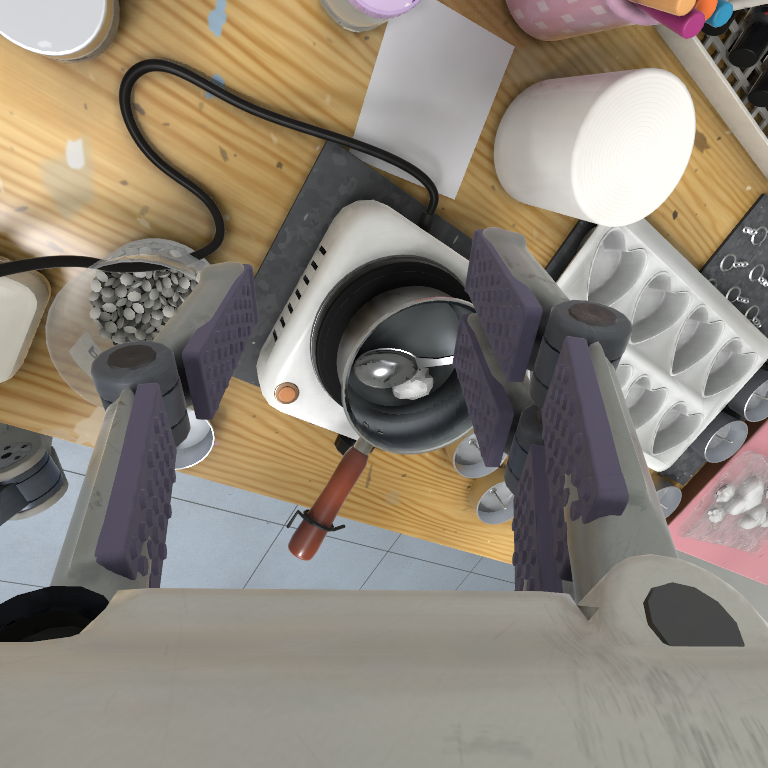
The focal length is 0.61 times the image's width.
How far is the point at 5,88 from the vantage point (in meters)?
0.26

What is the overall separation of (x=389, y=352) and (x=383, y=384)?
0.02 metres

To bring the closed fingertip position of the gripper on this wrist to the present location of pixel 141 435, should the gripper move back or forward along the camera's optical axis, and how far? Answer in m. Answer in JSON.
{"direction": "back", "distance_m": 0.052}

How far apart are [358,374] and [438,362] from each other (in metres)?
0.05

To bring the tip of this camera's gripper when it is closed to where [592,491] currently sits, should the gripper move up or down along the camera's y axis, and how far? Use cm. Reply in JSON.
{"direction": "down", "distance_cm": 2.9}

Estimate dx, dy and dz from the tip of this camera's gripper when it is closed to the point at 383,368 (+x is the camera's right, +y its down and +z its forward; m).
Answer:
(0.006, 0.006, 0.184)

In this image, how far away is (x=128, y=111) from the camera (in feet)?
0.89

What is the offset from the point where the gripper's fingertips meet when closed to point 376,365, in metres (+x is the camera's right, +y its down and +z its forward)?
(0.002, 0.004, 0.183)

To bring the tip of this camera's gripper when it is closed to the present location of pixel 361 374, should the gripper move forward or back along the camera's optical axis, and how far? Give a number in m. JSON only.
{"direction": "forward", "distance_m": 0.185}

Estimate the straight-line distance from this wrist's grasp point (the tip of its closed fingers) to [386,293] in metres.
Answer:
0.16

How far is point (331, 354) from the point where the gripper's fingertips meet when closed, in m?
0.18

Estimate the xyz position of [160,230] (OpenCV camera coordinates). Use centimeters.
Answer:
(-14.3, -9.8, 30.7)

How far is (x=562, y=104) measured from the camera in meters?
0.28

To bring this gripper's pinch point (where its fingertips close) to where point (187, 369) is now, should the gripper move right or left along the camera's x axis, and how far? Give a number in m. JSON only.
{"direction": "left", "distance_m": 0.034}

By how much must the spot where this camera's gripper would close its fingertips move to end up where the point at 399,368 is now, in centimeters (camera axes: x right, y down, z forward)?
(1.7, 0.6, 18.1)

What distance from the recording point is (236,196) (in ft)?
1.02

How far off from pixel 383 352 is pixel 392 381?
0.072 feet

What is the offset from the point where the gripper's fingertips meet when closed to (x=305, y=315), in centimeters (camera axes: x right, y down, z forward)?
(-4.3, -2.7, 17.6)

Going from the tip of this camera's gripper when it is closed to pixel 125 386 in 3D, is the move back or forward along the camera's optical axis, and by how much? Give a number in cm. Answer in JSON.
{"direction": "back", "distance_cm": 4.1}

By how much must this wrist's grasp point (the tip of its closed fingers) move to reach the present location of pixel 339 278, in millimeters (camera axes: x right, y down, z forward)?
(-21, -49, 168)
